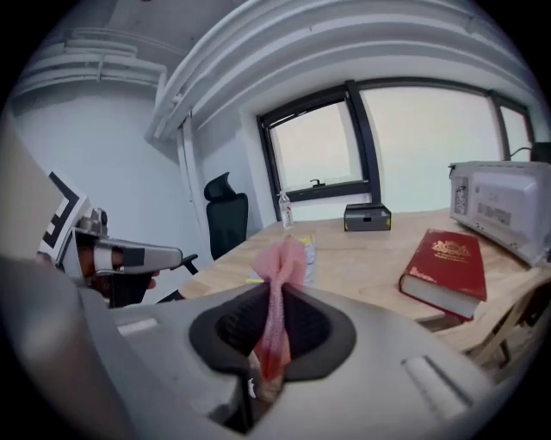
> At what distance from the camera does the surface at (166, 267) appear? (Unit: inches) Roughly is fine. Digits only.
5
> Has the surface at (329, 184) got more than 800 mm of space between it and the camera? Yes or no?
Yes
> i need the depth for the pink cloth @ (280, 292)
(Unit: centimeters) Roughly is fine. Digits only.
10
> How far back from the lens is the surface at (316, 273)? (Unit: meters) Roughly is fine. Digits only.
0.34
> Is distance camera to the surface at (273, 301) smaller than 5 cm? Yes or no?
No
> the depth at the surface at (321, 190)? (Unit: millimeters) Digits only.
1110
